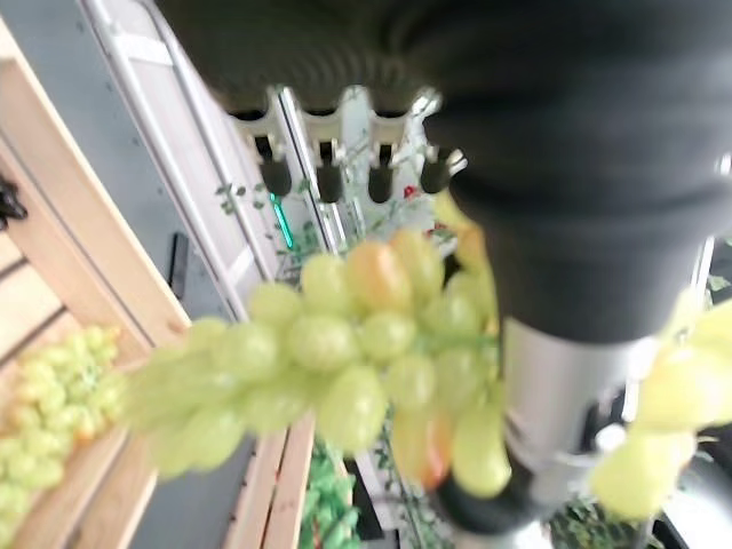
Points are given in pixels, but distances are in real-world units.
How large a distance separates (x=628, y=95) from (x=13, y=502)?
438 mm

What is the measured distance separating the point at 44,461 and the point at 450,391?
0.39 meters

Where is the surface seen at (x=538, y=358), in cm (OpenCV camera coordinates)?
(3.5, 1.3, 7.6)

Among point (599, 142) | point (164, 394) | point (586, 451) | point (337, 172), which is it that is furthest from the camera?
point (337, 172)

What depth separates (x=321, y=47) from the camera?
0.07m

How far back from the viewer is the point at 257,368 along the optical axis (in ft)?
0.37

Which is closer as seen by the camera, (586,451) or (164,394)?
(586,451)

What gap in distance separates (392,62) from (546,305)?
0.06 m

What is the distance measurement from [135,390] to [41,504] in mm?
342

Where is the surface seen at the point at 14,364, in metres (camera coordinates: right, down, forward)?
(-0.366, 0.070, 0.362)

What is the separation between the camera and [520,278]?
70 millimetres

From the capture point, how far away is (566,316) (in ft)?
0.22

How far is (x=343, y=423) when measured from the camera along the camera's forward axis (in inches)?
4.25

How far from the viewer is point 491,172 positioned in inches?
2.48

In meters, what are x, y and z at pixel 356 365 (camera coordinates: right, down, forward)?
(-0.006, 0.023, 0.116)

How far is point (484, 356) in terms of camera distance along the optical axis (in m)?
0.12

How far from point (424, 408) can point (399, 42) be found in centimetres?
9.9

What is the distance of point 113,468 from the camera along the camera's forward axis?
0.35 metres

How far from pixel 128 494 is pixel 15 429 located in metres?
0.11

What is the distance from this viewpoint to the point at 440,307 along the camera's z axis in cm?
12.4

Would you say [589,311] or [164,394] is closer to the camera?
[589,311]

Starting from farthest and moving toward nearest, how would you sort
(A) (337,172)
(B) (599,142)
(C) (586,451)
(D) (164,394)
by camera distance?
1. (A) (337,172)
2. (D) (164,394)
3. (C) (586,451)
4. (B) (599,142)
